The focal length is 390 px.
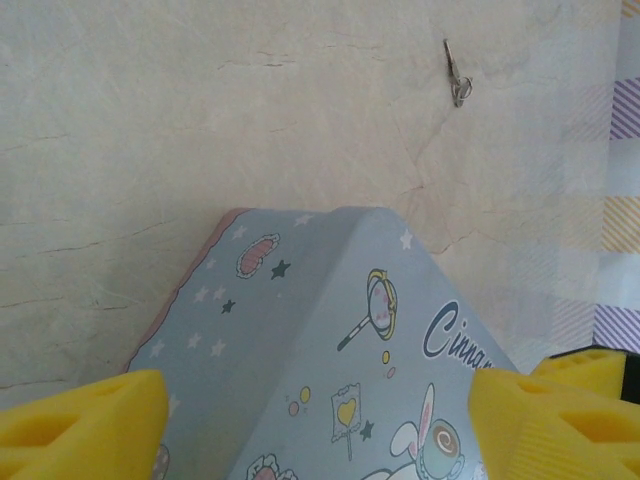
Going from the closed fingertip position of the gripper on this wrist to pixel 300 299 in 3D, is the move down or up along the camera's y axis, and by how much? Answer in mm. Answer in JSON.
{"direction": "up", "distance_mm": 20}

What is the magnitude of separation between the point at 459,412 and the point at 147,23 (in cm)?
17.4

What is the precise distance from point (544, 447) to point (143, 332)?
0.126m

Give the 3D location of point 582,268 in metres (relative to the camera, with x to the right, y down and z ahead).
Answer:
(0.360, 0.036, 0.522)

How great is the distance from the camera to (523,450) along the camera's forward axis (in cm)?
7.1

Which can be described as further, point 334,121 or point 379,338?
point 334,121

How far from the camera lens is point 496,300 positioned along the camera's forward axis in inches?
13.51

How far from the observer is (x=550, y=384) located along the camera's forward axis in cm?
7.9

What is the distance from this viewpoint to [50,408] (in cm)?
7.1

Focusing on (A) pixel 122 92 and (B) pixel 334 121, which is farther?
(B) pixel 334 121

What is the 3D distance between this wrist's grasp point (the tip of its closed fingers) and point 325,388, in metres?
0.006

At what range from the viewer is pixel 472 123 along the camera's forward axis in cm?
28.8

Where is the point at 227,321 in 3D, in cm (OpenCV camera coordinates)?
(-2.5, 2.3, 11.4)

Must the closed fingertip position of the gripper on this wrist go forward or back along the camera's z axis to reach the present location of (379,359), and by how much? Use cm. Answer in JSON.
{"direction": "forward", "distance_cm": 1.7}

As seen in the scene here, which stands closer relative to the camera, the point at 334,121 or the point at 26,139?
the point at 26,139

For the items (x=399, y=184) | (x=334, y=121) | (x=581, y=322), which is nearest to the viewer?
(x=334, y=121)

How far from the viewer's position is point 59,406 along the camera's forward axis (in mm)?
72

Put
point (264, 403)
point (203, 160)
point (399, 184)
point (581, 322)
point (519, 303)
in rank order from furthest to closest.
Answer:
point (581, 322) → point (519, 303) → point (399, 184) → point (203, 160) → point (264, 403)

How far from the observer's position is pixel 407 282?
11.5 centimetres

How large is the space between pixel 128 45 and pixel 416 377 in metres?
0.143

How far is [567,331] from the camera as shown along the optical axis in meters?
0.500

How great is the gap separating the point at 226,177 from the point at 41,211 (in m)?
0.064

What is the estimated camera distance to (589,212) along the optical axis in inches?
20.50

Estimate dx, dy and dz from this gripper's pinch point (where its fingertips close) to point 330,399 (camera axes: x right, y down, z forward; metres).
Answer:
(0.003, 0.005, 0.006)

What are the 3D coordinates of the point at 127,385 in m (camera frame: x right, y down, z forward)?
(-0.038, 0.030, 0.080)

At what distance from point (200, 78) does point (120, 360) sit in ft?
0.350

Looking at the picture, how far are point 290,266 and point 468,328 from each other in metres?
0.069
